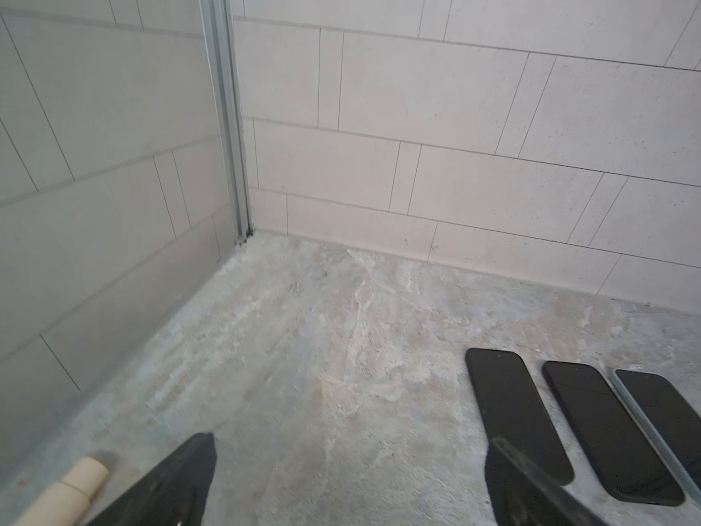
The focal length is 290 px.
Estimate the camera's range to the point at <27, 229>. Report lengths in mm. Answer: 286 millimetres.
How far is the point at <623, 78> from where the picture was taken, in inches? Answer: 16.9 inches.
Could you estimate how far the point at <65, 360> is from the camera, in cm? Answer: 33.1 centimetres.
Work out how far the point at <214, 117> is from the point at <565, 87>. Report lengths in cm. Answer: 55.7 centimetres.
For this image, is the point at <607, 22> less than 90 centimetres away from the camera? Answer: Yep.
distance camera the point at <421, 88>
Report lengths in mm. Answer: 484 millimetres.
